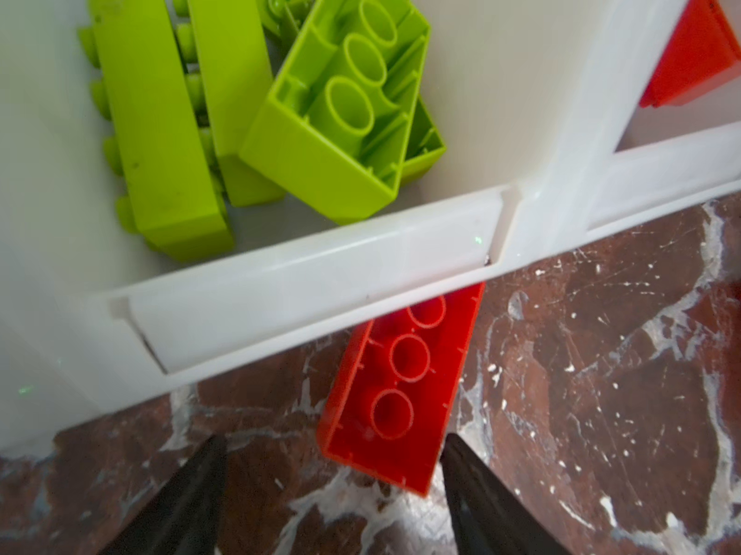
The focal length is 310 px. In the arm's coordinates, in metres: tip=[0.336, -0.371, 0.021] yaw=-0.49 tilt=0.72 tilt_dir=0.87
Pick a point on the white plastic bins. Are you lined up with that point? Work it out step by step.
White plastic bins: pixel (299, 288)
Spot straight below the gripper: (331, 456)
Offset right in the image ≈ -0.013 m
Offset up in the image ≈ 0.041 m
Image right, in the arm's axes = (cos(yaw), sin(yaw)) = (cos(-0.49), sin(-0.49)) = (0.882, -0.471)
Image up, in the arm's axes = (-sin(yaw), cos(yaw)) = (0.471, 0.882)
Move = offset right · image right + offset up · image up = -0.013 · (0.882, -0.471) + 0.041 · (0.471, 0.882) = (0.008, 0.042) m
New position = tip + move = (0.336, -0.371) + (0.008, 0.042) = (0.344, -0.329) m
Length of the move = √(0.008² + 0.042²) = 0.043 m
Lined up (within 0.02 m)? 0.043 ≥ 0.02, so no
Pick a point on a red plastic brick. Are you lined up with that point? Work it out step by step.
Red plastic brick: pixel (396, 385)
Spot straight below the gripper: (331, 456)
Offset right in the image ≈ 0.019 m
Offset up in the image ≈ 0.019 m
Image right, in the arm's axes = (cos(yaw), sin(yaw)) = (cos(-0.49), sin(-0.49)) = (0.882, -0.471)
Image up, in the arm's axes = (-sin(yaw), cos(yaw)) = (0.471, 0.882)
Move = offset right · image right + offset up · image up = 0.019 · (0.882, -0.471) + 0.019 · (0.471, 0.882) = (0.026, 0.008) m
New position = tip + move = (0.336, -0.371) + (0.026, 0.008) = (0.362, -0.363) m
Length of the move = √(0.026² + 0.008²) = 0.027 m
Lined up (within 0.02 m)? 0.027 ≥ 0.02, so no
